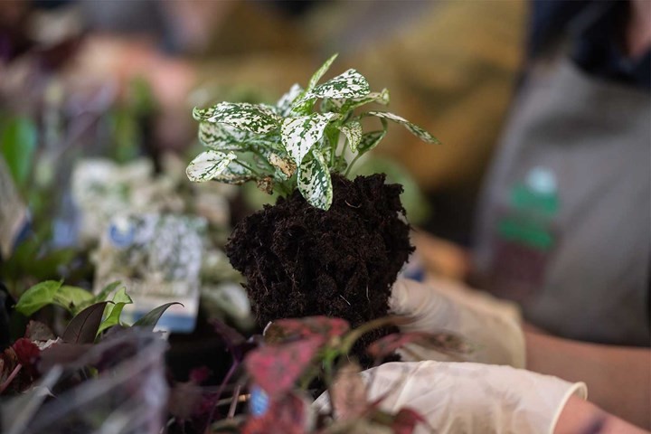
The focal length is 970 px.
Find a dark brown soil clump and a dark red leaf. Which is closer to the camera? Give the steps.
Dark brown soil clump: at (325, 256), depth ~ 44.8 cm
Dark red leaf: at (419, 340), depth ~ 40.0 cm
Comparison: 40.0 < 44.8
Closer to the camera: dark red leaf
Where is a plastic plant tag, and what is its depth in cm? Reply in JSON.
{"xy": [155, 266], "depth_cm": 57.5}
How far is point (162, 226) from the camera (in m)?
0.584
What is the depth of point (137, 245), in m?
0.580
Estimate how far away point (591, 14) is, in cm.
75.0
